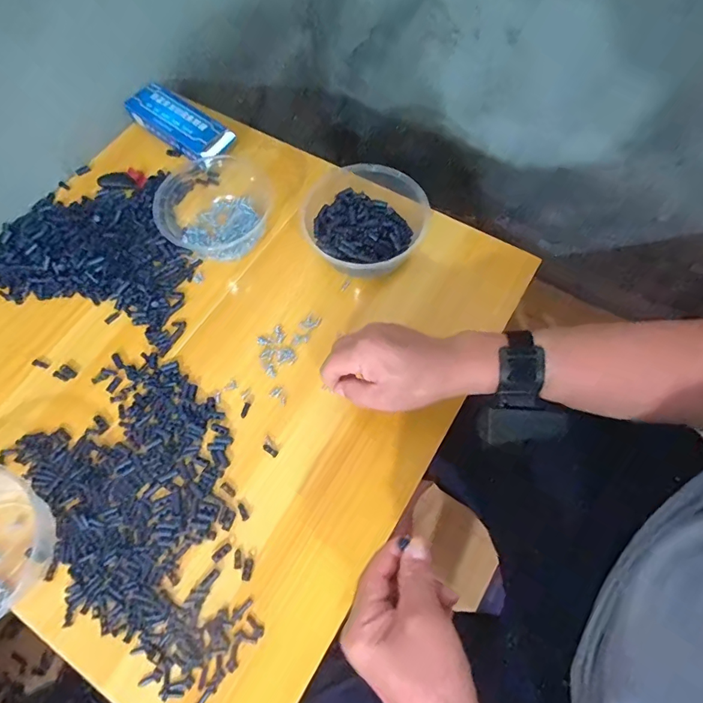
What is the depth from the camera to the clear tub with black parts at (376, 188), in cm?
53.2
